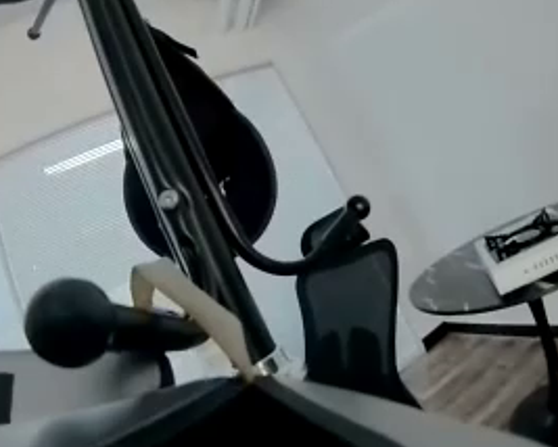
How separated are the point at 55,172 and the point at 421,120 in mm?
2207

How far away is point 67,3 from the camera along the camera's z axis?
6.163 ft

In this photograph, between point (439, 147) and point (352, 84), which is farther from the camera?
point (352, 84)

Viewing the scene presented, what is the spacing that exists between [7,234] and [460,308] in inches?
89.11

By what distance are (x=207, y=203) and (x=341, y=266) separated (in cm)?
101.4

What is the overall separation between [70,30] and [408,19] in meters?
2.328

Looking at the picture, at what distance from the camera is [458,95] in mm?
1402

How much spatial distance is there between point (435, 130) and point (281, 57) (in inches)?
51.51

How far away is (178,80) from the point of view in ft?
1.079

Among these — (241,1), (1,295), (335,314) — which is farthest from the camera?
(241,1)

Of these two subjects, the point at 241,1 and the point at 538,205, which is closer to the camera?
the point at 538,205

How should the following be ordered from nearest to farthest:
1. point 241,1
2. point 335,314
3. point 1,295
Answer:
1. point 335,314
2. point 1,295
3. point 241,1

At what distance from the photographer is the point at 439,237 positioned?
72.65 inches

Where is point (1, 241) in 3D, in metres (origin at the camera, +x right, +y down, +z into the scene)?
(-1.689, 0.117, 1.505)

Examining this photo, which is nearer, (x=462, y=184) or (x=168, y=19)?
(x=462, y=184)

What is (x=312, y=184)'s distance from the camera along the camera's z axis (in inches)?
81.92

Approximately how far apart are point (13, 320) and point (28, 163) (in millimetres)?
987

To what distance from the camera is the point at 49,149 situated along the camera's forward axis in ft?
5.515

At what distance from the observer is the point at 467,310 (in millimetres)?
725

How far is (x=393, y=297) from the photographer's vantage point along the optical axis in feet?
3.087

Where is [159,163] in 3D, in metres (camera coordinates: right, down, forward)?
(-0.073, -0.037, 0.184)

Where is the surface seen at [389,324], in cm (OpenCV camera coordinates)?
(34.1, 30.9, 92.6)

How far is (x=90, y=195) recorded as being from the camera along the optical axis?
5.585 ft
